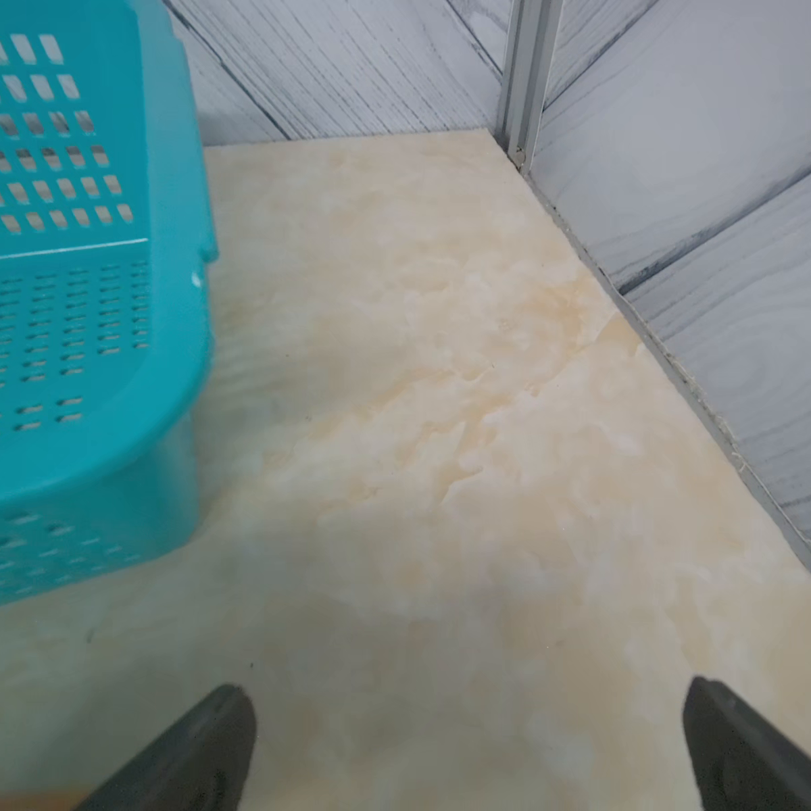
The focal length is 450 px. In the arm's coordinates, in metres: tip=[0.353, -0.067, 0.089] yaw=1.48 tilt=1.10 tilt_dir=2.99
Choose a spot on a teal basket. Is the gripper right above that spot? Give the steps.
Teal basket: at (23, 234)
Spot straight below the gripper: (449, 729)
Gap right in the picture: about -0.234 m
Gap up in the picture: about 0.204 m
Picture right, in the arm's axes = (cos(yaw), sin(yaw)) = (cos(1.48), sin(1.48)) = (0.091, 0.996)
Picture up, in the arm's axes = (-sin(yaw), cos(yaw)) = (-0.996, 0.091)
Move = gap right * picture right + gap up * picture up = -0.234 * (0.091, 0.996) + 0.204 * (-0.996, 0.091) = (-0.224, -0.215) m
Target = tip + move = (0.353, -0.067) + (-0.224, -0.215) = (0.129, -0.282) m
Length of the move = sqrt((-0.224)^2 + (-0.215)^2) = 0.310 m
Lined up (within 0.02 m)? 0.310 >= 0.02, so no
